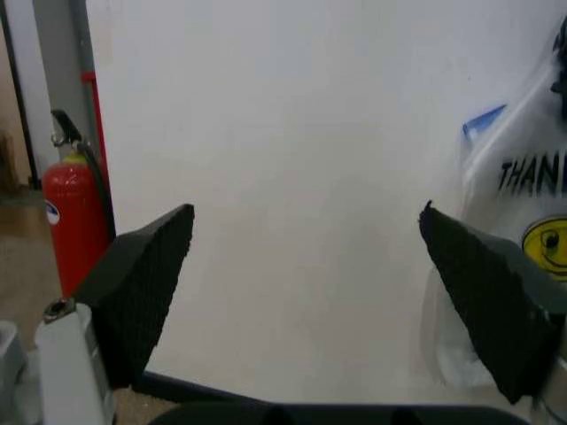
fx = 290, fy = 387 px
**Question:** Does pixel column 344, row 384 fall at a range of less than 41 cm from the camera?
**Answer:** No.

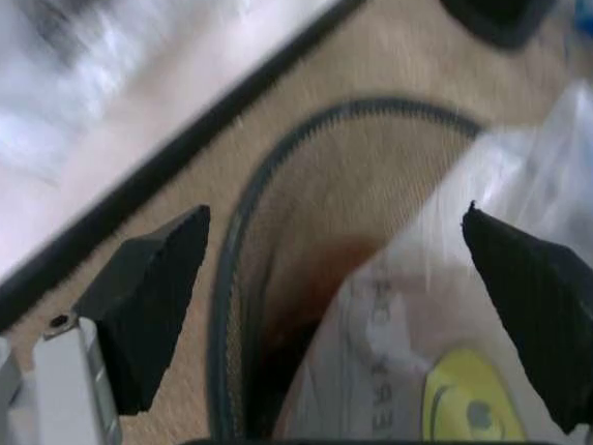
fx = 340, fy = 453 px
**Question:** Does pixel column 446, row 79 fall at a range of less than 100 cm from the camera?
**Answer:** Yes.

